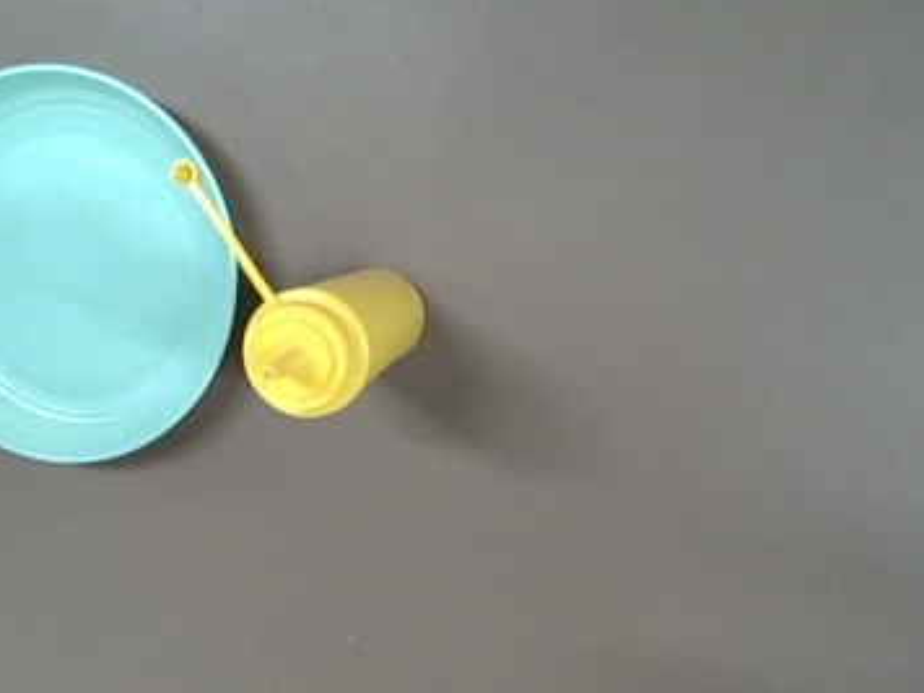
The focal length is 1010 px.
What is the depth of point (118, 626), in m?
0.570
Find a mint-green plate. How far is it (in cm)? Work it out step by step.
Position in the image: (60, 284)
Opposite edges: (58, 66), (58, 460)
Apparent size = 460 − 66 = 394 px
True size ≈ 19.8 cm
Distance from the camera = focal length × true size / apparent size = 1010 × 19.8 / 394 = 50.8 cm
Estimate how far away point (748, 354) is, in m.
0.466
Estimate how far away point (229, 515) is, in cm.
54.1
